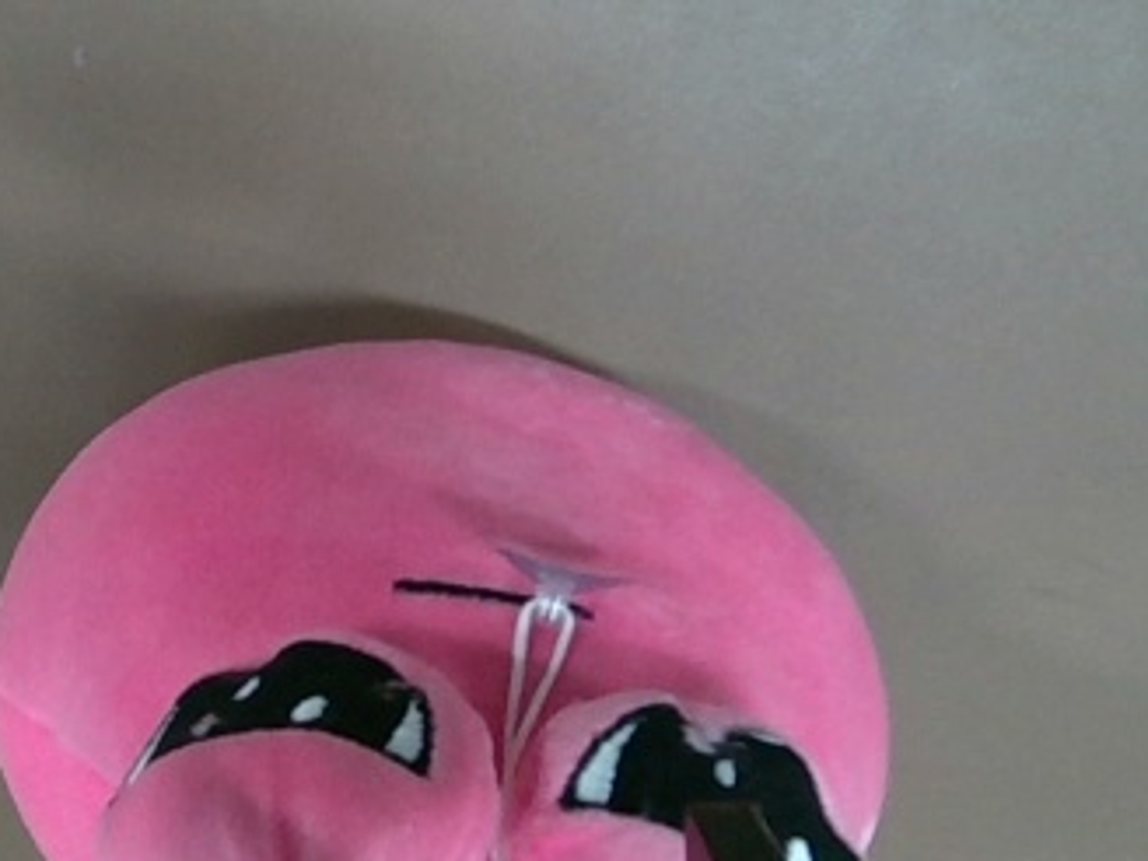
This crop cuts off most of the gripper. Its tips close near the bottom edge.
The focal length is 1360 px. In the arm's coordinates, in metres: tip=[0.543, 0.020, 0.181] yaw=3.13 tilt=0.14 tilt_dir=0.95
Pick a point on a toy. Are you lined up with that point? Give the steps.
Toy: pixel (376, 806)
Where the gripper would land: (366, 505)
Gap right in the picture ≈ 0.008 m
Gap up in the picture ≈ -0.016 m
Picture right, in the arm's axes = (cos(yaw), sin(yaw)) = (cos(3.13), sin(3.13)) = (-1.000, 0.012)
Picture up, in the arm's axes = (-sin(yaw), cos(yaw)) = (-0.012, -1.000)
Move = gap right × picture right + gap up × picture up = 0.008 × (-1.000, 0.012) + (-0.016) × (-0.012, -1.000) = (-0.008, 0.016) m
Goal = tip + move = (0.543, 0.020) + (-0.008, 0.016) = (0.535, 0.036) m
Distance to move = √((-0.008)² + 0.016²) = 0.018 m
Lined up (within 0.02 m)? 0.018 < 0.02, so yes
